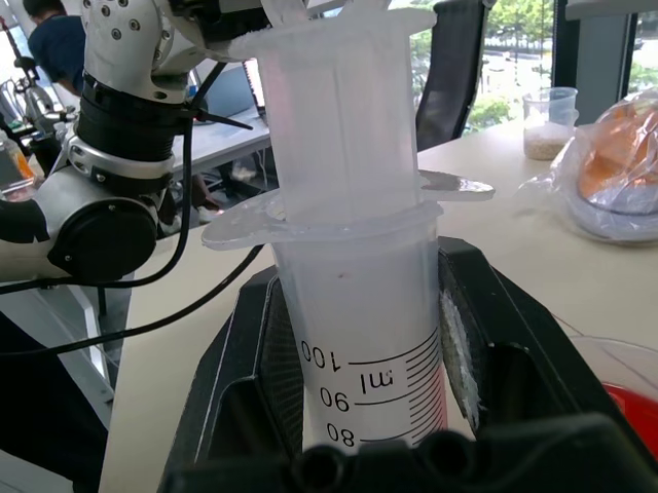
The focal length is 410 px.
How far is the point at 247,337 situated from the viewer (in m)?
0.068

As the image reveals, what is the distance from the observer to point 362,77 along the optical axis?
0.217 ft

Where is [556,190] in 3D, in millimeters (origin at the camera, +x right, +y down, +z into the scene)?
(262, -62, 455)

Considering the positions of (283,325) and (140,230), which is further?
(140,230)

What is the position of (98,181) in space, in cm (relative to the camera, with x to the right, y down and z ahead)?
(-14.1, -4.0, 25.3)

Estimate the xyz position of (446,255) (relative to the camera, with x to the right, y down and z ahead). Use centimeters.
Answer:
(2.4, 0.2, 8.0)

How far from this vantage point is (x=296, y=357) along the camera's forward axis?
0.273 feet

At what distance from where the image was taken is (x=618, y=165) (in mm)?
403

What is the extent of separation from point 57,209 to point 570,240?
470 mm

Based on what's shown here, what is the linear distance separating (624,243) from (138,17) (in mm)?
464

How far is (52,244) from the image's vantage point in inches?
9.94

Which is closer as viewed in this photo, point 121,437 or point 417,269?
point 417,269

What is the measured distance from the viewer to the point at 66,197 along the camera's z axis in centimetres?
25.1

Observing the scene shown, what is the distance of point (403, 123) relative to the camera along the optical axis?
0.233ft

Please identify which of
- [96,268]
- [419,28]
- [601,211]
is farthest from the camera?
[601,211]

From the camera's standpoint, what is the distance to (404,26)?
65 millimetres

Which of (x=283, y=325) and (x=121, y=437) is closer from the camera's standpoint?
(x=283, y=325)

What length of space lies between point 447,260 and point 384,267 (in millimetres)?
14

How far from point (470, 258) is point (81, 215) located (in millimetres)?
245

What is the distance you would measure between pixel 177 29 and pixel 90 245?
0.142 meters

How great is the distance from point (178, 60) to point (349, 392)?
211 mm

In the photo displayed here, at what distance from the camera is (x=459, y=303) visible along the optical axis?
7.0cm

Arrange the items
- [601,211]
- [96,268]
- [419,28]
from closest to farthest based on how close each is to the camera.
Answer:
1. [419,28]
2. [96,268]
3. [601,211]
